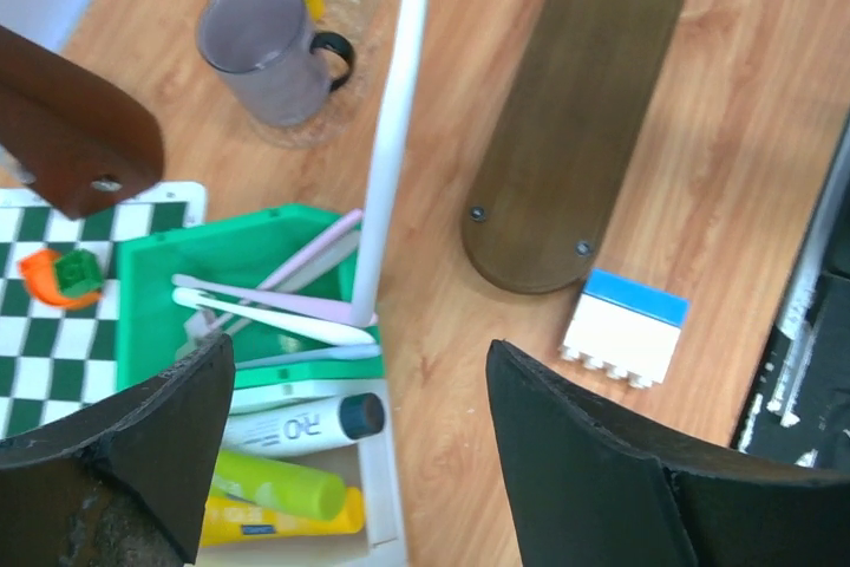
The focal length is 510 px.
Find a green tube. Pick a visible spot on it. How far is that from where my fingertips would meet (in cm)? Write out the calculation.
Where the fingertips would meet: at (360, 348), depth ≈ 14.9 cm
Green tube: at (292, 489), depth ≈ 31.4 cm
Forward = object depth - fingertip depth = 31.4 - 14.9 = 16.5 cm
Right of the fingertips ≈ -4.4 cm
Down from the fingertips ≈ 10.7 cm
Straight-line distance = √(forward² + right² + down²) = √(16.5² + (-4.4)² + 10.7²) = 20.2 cm
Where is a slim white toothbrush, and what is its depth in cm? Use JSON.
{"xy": [340, 336], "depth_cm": 35.0}
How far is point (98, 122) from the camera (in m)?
0.411
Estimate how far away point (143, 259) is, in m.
0.384
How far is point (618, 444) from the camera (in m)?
0.075
